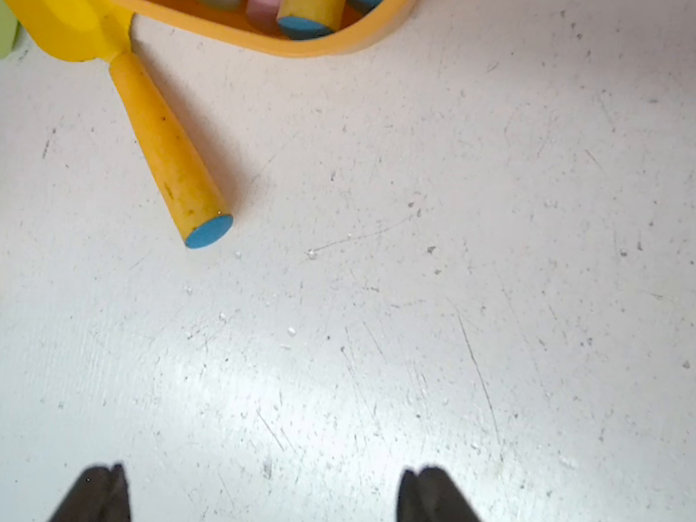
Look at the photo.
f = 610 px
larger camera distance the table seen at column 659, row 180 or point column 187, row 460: point column 187, row 460
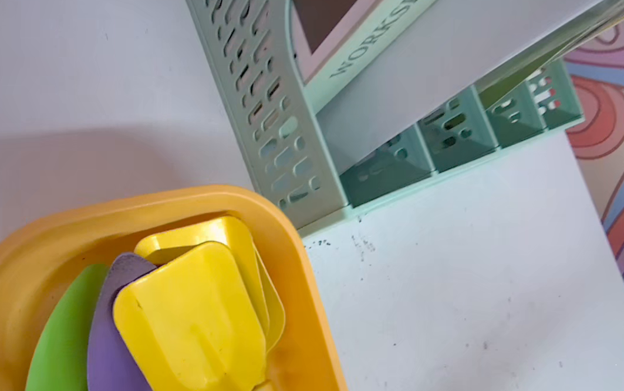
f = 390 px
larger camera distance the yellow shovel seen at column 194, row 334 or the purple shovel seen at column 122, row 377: the yellow shovel
